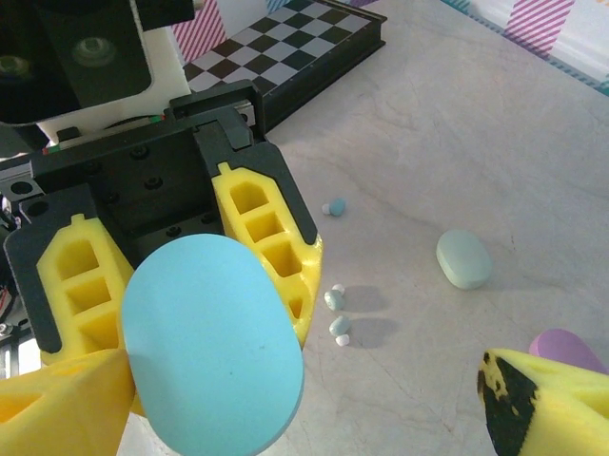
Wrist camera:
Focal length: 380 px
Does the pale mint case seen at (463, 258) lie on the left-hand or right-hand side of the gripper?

right

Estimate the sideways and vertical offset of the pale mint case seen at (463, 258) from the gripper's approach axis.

0.152 m right, 0.108 m down

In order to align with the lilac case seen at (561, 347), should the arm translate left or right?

right

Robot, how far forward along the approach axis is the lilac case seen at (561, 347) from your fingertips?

about 0.159 m

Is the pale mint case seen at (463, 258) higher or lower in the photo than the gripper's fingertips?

higher

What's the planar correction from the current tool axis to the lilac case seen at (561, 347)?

0.208 m right, 0.144 m down

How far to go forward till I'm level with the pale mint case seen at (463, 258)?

about 0.237 m

